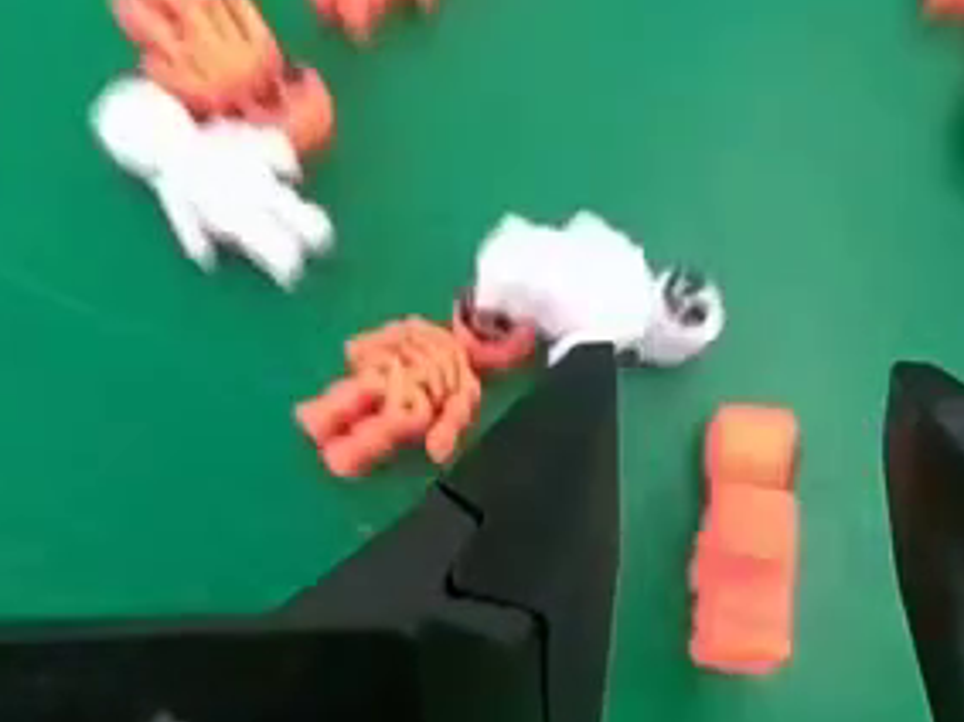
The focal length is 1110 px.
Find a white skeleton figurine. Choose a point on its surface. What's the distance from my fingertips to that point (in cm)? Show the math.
Where the fingertips would meet: at (756, 410), depth ≈ 10.9 cm
White skeleton figurine: at (223, 168), depth ≈ 15.3 cm
Forward = object depth - fingertip depth = 15.3 - 10.9 = 4.4 cm
Right of the fingertips ≈ -6.9 cm
Down from the fingertips ≈ -2.6 cm
Total distance = √(forward² + right² + down²) = √(4.4² + (-6.9)² + (-2.6)²) = 8.6 cm
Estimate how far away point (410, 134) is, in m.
0.170
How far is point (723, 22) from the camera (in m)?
0.185
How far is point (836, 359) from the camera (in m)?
0.166
